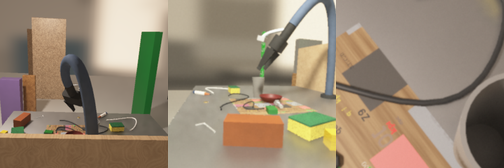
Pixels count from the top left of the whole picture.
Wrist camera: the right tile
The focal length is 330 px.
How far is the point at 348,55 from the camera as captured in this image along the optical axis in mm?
307

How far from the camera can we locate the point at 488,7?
325 mm

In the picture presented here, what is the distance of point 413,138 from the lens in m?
0.287

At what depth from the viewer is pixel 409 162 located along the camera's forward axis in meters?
0.281

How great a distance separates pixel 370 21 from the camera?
1.043ft

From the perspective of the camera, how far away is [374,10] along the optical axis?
32.1 centimetres

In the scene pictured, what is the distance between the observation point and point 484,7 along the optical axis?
12.81 inches
